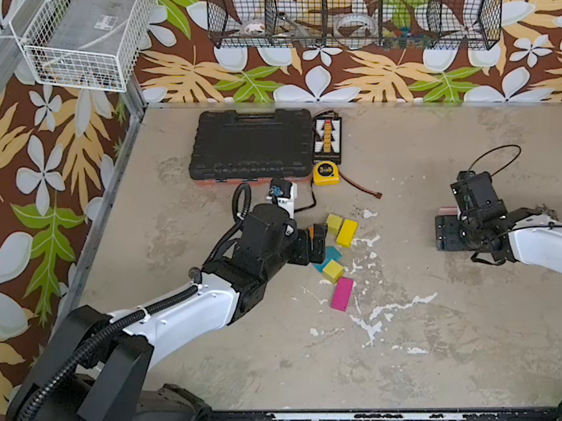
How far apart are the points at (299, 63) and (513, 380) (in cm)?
81.1
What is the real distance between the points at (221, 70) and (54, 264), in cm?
56.2
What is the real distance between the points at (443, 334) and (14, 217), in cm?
77.4
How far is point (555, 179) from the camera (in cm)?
108.7
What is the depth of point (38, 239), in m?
0.86
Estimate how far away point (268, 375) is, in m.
0.83
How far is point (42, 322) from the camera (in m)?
0.88
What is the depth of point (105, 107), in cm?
113.5
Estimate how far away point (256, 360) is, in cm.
84.1
